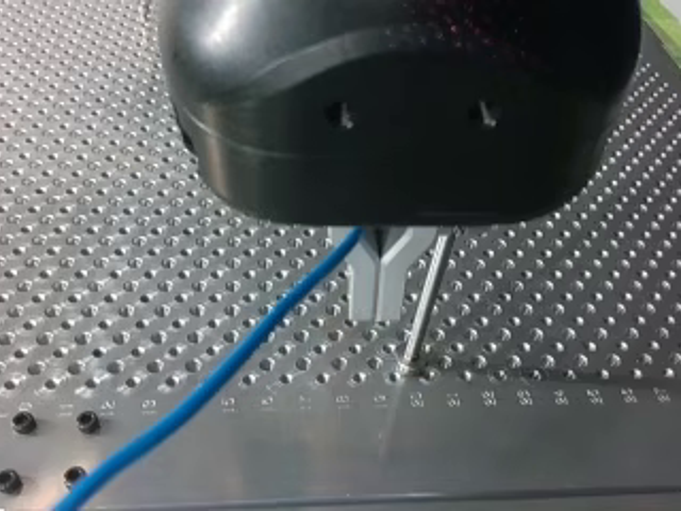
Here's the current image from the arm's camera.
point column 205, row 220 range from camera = 17 inches
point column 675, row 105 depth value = 24 inches
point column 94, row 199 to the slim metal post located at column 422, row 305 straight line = 10 inches
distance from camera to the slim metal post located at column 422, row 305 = 13 inches
